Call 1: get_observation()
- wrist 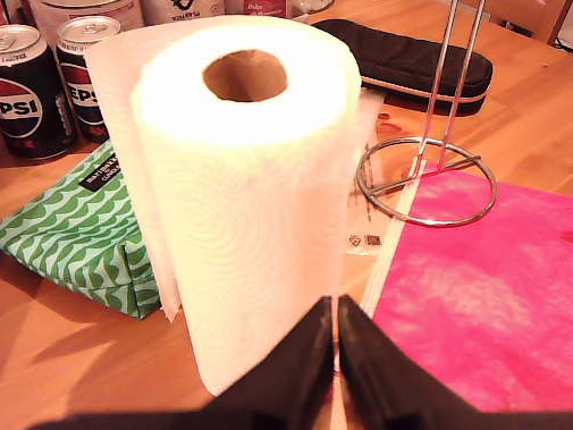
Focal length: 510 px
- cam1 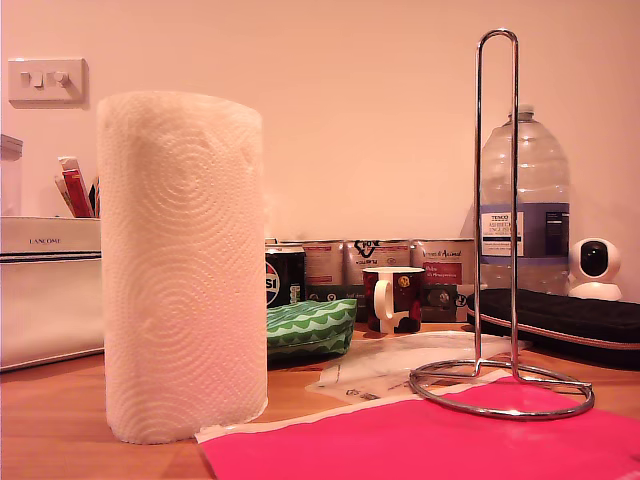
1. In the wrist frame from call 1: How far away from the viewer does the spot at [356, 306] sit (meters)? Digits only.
0.123
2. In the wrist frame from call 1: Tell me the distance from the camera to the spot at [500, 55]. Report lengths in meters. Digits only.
0.702
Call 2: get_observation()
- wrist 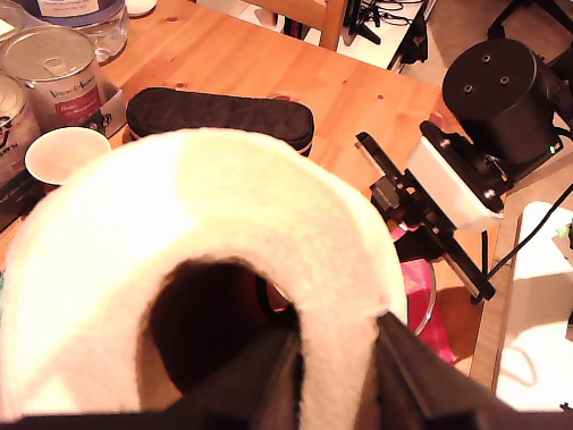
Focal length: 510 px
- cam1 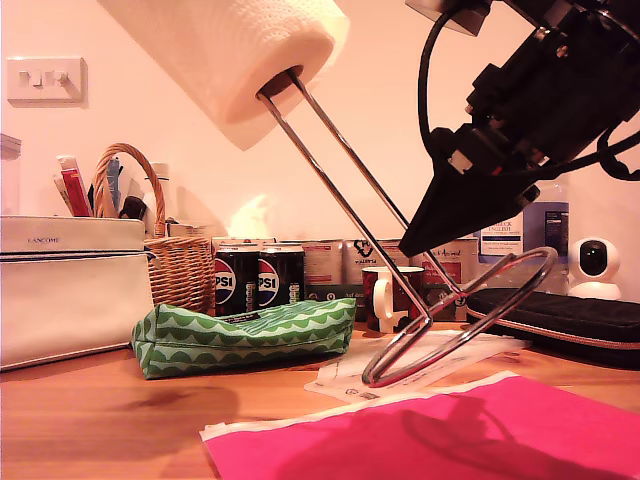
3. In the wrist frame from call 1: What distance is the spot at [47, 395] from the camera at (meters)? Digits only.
0.337
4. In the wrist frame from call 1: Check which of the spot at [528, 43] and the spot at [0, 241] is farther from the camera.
spot at [528, 43]
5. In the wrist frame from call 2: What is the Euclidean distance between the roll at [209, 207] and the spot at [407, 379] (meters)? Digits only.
0.050
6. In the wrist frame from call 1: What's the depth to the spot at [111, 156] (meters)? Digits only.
0.467
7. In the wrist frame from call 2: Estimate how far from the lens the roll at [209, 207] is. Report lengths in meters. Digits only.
0.105
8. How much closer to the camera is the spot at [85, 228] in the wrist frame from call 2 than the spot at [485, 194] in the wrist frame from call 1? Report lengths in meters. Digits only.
0.380
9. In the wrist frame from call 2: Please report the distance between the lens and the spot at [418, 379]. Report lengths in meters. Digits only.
0.088
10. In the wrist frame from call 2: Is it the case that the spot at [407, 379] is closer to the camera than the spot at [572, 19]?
yep
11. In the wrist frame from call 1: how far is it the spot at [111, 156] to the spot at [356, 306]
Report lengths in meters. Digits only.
0.392
